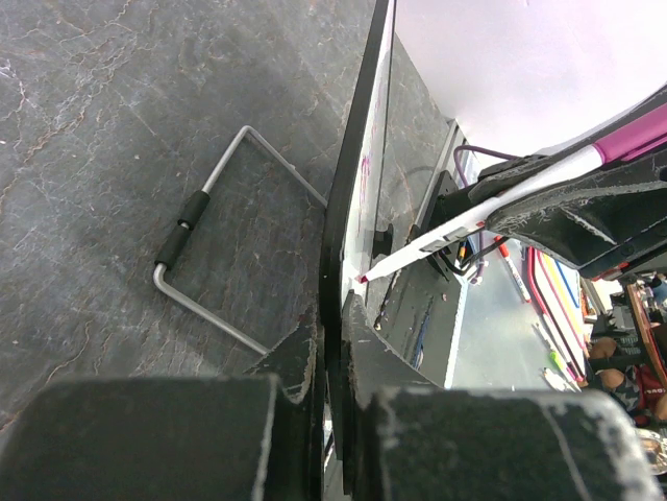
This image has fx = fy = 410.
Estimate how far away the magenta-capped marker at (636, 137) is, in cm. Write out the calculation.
Physical size ≈ 1.4 cm
Edge pixels: (629, 124), (644, 151)
Size in the image = √((644 − 629)² + (151 − 124)²) = 31 px
Distance from the camera = focal length × physical size / size in the image = 410 × 1.4 / 31 = 18.5 cm
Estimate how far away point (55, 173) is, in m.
0.20
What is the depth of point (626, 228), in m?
0.21
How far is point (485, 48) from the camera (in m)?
0.69
